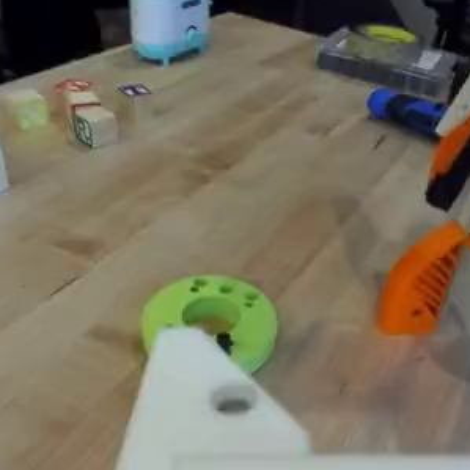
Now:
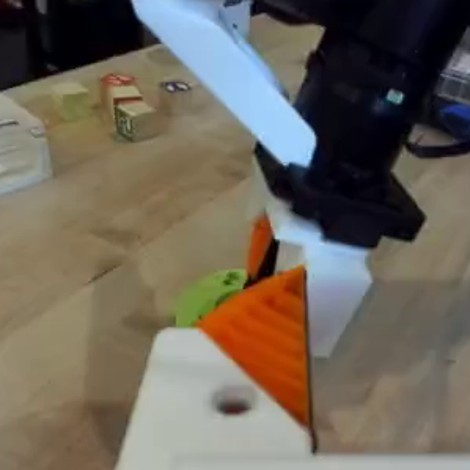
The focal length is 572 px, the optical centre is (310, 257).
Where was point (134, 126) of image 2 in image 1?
[93, 133]
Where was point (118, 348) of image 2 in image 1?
[84, 361]
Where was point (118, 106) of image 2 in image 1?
[76, 112]
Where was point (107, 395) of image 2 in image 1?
[73, 410]
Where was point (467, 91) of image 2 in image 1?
[430, 88]
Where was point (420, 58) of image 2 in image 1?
moved
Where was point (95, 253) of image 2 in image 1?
[56, 265]
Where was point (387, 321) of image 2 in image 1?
[357, 321]
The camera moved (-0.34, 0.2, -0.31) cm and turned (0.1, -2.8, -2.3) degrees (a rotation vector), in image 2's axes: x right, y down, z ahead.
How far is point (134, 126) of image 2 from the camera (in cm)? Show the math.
Match in image 1: (93, 133)
Lens distortion: small
With the camera's turn undone = (93, 133) rotated by (-0.1, 2.8, 2.3) degrees = (129, 128)
Shift in x = 129 - 134 = -5 px, too small to triangulate
Depth by eye ≈ 58.1 cm
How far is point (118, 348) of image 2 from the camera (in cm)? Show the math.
Match in image 1: (84, 361)
Lens distortion: small
With the camera's turn undone = (84, 361) rotated by (-0.1, 2.8, 2.3) degrees = (112, 352)
Shift in x = 112 - 118 = -6 px, too small to triangulate
Depth by eye ≈ 36.8 cm
